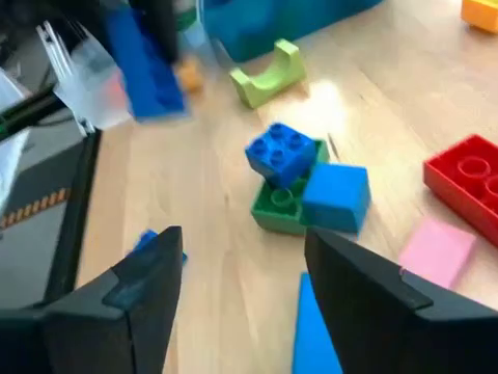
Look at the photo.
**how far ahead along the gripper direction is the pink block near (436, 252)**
4.5 cm

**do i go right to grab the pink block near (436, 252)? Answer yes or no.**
yes

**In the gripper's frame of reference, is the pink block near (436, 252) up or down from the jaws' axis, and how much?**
down by 3.1 cm

